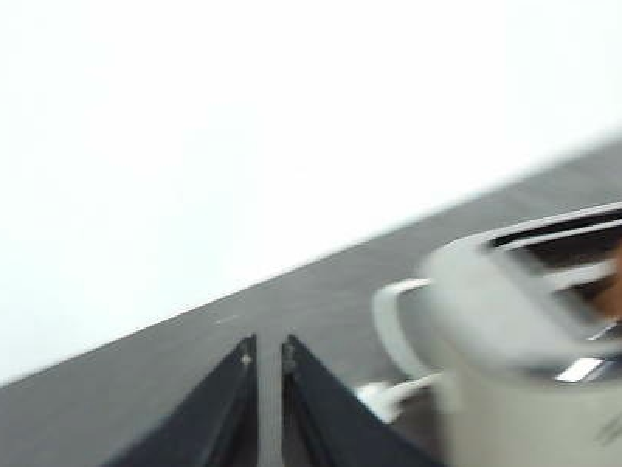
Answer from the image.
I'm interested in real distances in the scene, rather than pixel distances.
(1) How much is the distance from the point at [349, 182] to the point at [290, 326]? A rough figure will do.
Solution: Around 20 cm, point to point.
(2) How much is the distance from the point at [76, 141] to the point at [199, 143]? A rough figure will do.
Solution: Around 13 cm, point to point.
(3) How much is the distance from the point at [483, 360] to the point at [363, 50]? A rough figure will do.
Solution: Around 51 cm, point to point.
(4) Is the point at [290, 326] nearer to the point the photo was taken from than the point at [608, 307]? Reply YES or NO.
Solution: NO
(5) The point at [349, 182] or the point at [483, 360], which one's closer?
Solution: It looks like the point at [483, 360] is nearer.
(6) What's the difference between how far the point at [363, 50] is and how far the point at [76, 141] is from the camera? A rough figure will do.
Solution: Something like 12 cm.
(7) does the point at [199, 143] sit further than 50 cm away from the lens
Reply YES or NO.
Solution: YES
